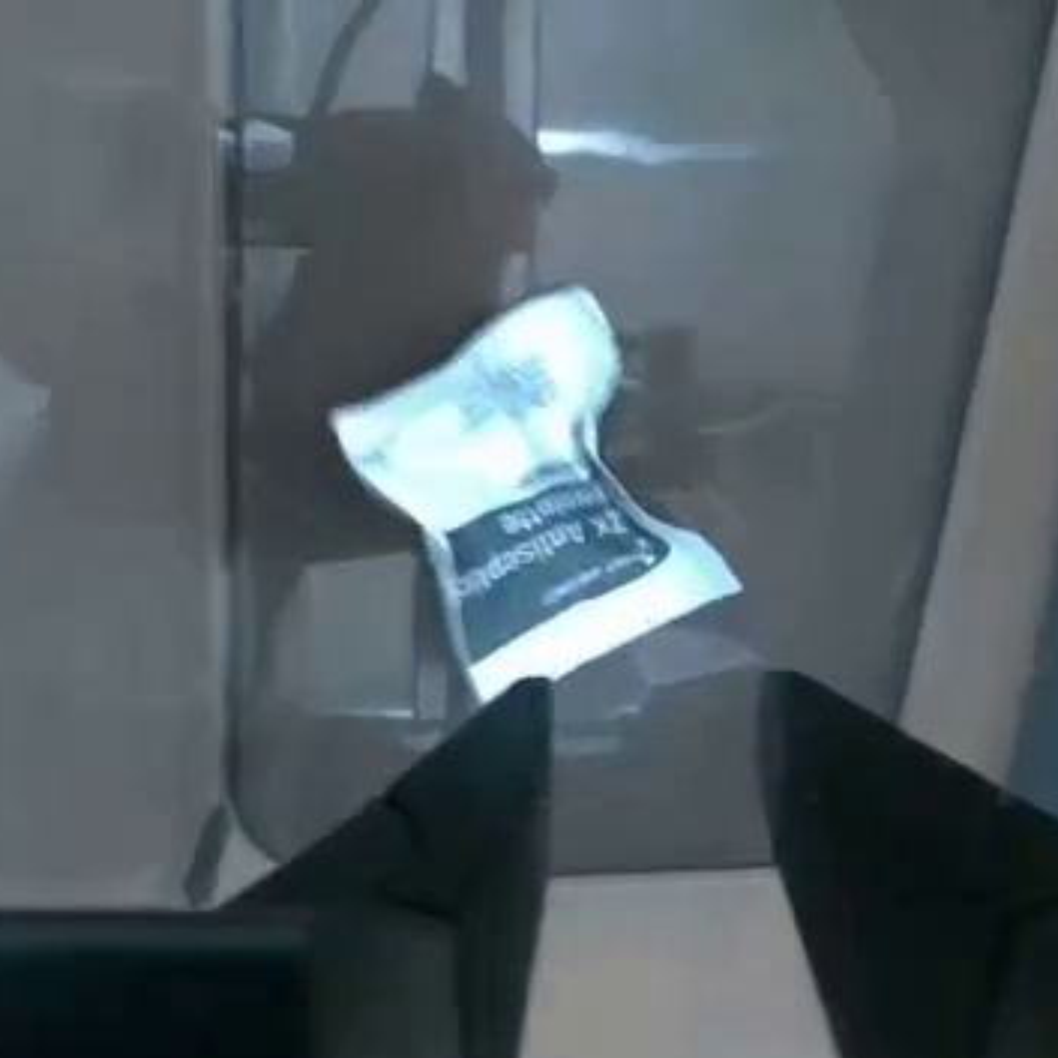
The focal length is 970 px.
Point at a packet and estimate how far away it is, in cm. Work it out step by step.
Position in the image: (531, 537)
Edge pixels: (458, 351), (607, 652)
Apparent size = √((607 − 458)² + (652 − 351)²) = 336 px
Actual size ≈ 4.9 cm
Depth = focal length × actual size / apparent size = 970 × 4.9 / 336 = 14.1 cm
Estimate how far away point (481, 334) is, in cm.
13.6
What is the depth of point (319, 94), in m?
0.12
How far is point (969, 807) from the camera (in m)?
0.07
